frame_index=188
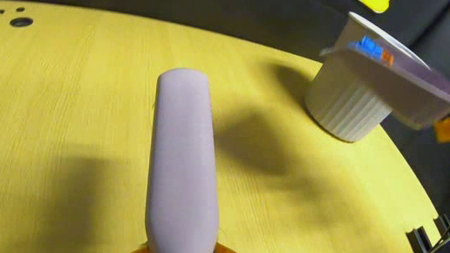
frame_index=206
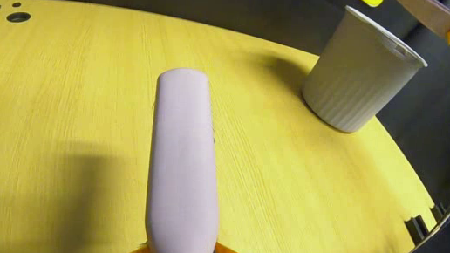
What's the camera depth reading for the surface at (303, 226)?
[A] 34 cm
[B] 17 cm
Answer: A
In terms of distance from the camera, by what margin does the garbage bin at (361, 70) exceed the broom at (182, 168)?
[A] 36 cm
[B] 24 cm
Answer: A
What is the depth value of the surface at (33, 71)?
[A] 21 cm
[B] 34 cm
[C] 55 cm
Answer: B
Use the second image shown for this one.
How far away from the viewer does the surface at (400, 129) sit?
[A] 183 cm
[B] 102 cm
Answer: B
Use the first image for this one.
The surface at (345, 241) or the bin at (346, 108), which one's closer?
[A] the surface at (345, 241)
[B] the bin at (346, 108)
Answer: A
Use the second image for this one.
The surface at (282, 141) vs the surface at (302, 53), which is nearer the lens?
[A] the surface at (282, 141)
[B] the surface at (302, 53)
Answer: A
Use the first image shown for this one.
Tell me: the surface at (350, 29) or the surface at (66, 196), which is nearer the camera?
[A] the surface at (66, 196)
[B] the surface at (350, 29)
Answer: A
